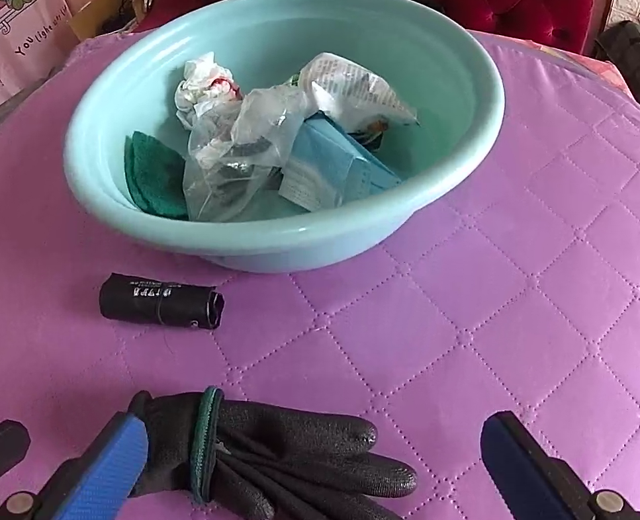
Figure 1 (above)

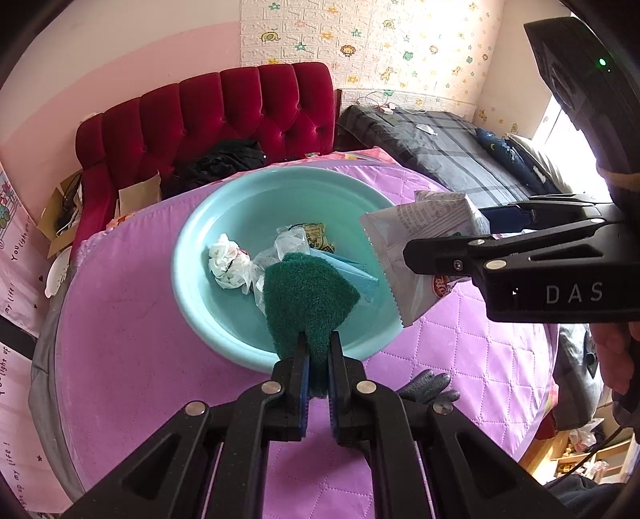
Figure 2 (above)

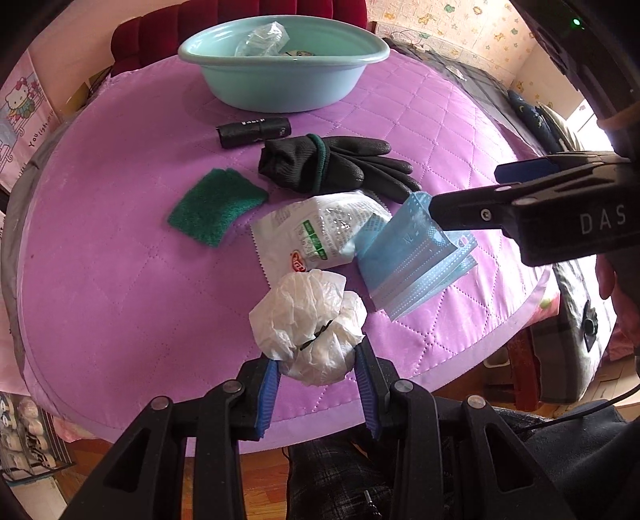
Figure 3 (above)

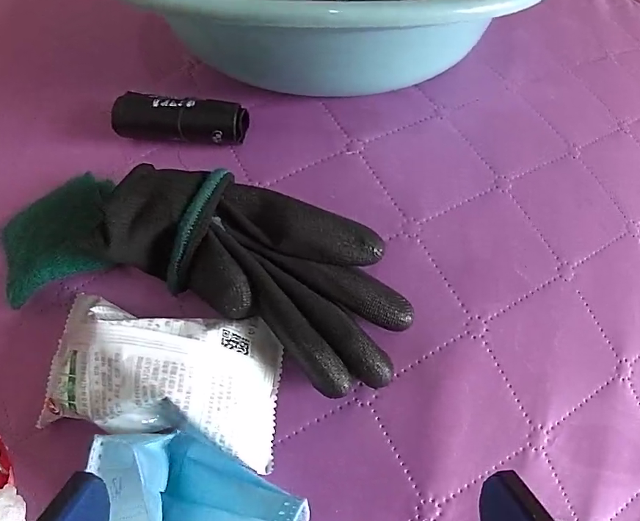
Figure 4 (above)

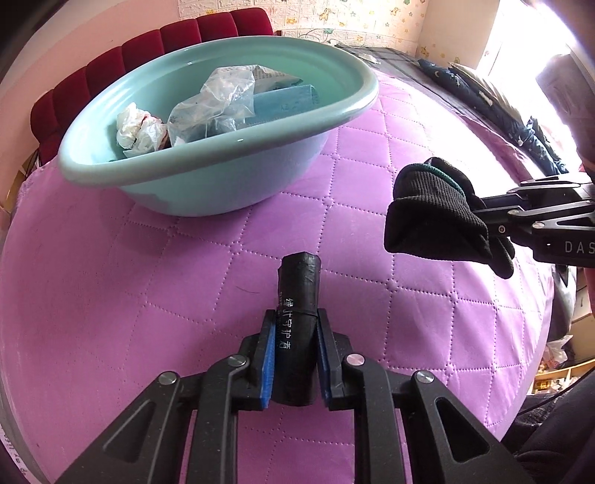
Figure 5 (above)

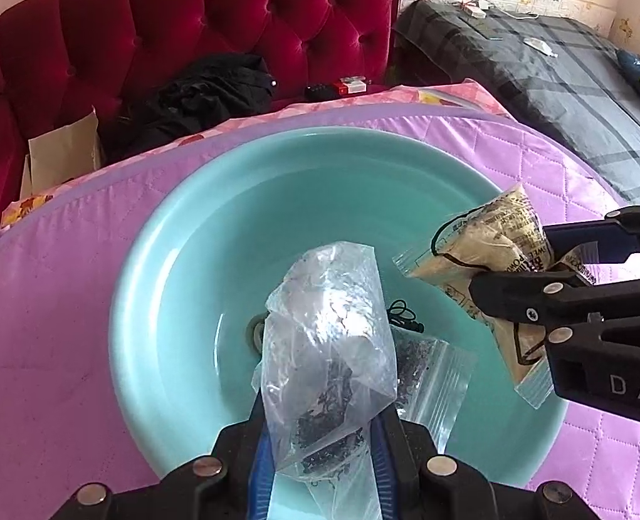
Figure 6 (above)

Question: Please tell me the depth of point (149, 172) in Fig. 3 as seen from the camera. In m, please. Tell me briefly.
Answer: About 0.206 metres from the camera.

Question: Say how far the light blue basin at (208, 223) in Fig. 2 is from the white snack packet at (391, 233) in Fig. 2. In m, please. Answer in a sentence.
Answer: They're about 0.231 metres apart.

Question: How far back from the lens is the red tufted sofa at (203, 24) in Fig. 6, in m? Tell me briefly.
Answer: Looks like 0.839 metres.

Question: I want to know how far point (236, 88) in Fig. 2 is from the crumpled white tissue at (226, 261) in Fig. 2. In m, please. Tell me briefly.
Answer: Close to 0.968 metres.

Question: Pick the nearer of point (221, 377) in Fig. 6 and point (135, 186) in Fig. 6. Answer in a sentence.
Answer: I'd say point (221, 377) in Fig. 6.

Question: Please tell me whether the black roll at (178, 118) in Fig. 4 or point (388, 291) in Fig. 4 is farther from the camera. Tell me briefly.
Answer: The black roll at (178, 118) in Fig. 4, by depth.

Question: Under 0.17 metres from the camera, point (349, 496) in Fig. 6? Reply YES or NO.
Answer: YES

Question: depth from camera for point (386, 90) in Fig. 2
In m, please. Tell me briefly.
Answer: Close to 1.179 metres.

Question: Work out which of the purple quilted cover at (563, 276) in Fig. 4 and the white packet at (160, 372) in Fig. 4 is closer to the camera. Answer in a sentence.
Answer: The white packet is the nearer one.

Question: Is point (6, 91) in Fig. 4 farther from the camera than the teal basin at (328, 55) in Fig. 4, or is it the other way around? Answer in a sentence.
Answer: My answer is point (6, 91) in Fig. 4.

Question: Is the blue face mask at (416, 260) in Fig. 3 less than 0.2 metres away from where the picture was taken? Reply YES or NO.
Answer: YES

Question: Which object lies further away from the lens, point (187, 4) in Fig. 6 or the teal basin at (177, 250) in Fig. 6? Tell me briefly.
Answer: Probably point (187, 4) in Fig. 6.

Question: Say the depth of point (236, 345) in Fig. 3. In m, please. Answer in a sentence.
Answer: The depth is 0.170 metres.

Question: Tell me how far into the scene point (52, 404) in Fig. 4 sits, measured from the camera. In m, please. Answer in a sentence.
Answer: I'd estimate 0.168 metres.

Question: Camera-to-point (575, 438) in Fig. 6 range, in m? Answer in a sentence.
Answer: It's 0.239 metres away.

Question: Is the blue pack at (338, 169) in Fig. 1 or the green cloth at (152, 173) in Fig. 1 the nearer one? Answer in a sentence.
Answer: The blue pack sits closer.

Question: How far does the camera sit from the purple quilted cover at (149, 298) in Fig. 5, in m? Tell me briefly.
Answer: Looks like 0.144 metres.

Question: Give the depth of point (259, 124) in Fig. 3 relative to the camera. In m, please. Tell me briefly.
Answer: Somewhere near 0.215 metres.

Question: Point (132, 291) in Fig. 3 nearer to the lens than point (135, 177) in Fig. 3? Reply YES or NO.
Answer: YES

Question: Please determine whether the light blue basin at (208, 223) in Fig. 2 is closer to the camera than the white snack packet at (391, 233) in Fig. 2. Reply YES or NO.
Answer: NO

